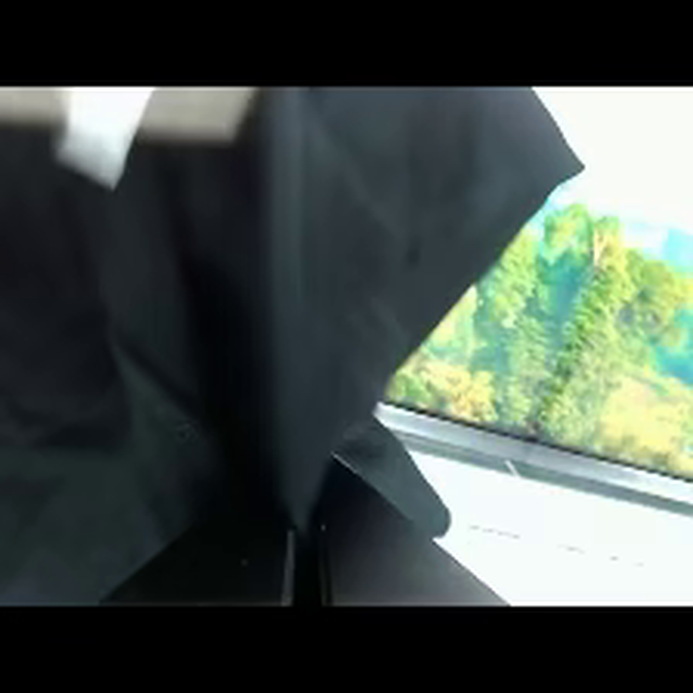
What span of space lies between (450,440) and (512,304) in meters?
0.09

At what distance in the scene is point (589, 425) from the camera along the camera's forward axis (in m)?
0.43

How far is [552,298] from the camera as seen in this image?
1.304 feet

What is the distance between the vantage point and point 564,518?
17.83 inches

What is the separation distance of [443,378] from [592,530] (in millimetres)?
151

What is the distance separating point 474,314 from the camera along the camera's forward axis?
39.5cm

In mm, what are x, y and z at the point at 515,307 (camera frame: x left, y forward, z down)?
(-120, 397, -43)

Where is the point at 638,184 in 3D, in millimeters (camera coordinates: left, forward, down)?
(-178, 375, -105)

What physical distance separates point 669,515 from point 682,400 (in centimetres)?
8.0

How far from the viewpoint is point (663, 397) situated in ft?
1.40

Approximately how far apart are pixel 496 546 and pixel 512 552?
1.2cm

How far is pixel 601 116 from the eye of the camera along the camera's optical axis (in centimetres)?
35.7

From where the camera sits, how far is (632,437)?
1.432 feet

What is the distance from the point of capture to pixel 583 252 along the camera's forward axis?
0.39m

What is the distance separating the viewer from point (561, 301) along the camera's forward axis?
39.9cm

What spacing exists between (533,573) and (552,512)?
0.148 feet

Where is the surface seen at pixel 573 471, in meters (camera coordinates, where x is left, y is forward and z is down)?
(-0.170, 0.442, 0.055)

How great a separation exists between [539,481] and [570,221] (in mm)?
160
